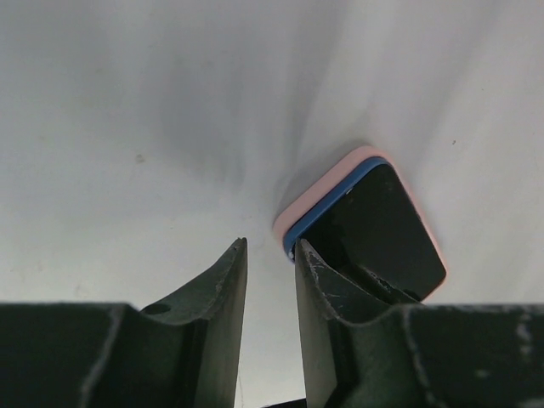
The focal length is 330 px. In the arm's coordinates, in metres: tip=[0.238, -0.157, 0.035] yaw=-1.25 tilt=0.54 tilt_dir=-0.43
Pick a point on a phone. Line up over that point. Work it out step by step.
Phone: pixel (359, 216)
Going straight down, the gripper lands at: (251, 218)
Error right in the picture: about 0.056 m
Error up in the picture: about -0.003 m
Picture right, in the arm's axes = (cos(yaw), sin(yaw)) = (cos(-1.25), sin(-1.25)) = (0.315, -0.949)
Picture up, in the arm's axes = (-sin(yaw), cos(yaw)) = (0.949, 0.315)
Move = error right * picture right + error up * picture up = 0.056 * (0.315, -0.949) + (-0.003) * (0.949, 0.315) = (0.015, -0.054) m
New position = tip + move = (0.238, -0.157) + (0.015, -0.054) = (0.253, -0.211) m
Distance to move = sqrt(0.015^2 + (-0.054)^2) = 0.056 m
Already lined up (within 0.02 m)? 0.056 >= 0.02, so no
